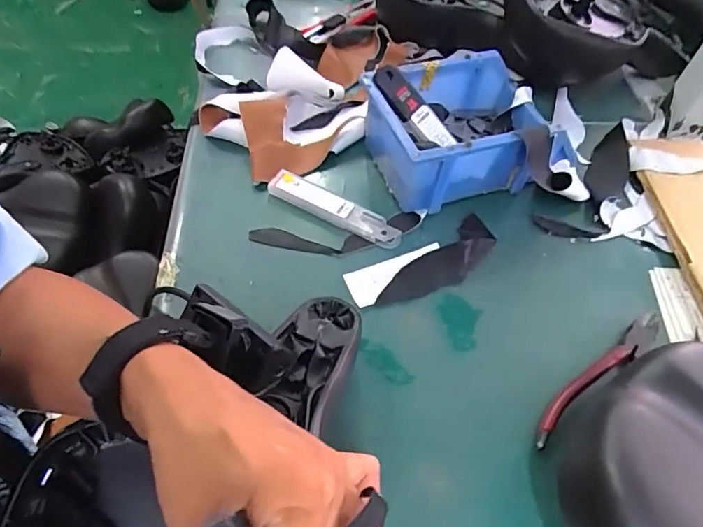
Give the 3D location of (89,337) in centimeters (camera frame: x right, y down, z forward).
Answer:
(-13.4, 3.8, 25.2)

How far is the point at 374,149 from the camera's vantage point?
19.06 inches

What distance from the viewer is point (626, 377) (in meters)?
0.302

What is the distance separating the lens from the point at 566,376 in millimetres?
361

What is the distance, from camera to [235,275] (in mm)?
402

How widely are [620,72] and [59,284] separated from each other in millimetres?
637

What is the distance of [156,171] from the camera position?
975 mm

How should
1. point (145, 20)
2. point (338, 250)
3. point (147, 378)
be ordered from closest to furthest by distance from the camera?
point (147, 378), point (338, 250), point (145, 20)

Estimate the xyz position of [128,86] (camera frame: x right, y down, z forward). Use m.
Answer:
(-0.798, -0.634, 1.764)

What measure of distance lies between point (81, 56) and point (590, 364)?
2096 mm

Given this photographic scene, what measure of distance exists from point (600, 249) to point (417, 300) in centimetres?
18.3

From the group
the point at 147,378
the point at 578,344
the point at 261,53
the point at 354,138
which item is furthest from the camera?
the point at 261,53

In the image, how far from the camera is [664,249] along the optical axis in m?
0.441

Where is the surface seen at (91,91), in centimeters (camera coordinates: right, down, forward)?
(-95.3, -63.3, 181.0)

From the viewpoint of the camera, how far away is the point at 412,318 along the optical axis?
1.279 feet

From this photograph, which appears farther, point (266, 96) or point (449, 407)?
point (266, 96)

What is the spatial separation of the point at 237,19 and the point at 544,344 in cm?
51.8

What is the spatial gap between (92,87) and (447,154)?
6.040 feet

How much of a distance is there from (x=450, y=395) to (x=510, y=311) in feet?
0.308

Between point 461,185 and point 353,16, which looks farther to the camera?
point 353,16

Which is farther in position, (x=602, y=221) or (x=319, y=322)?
(x=602, y=221)

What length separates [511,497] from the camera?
31.3 cm

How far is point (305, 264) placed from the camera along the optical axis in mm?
413
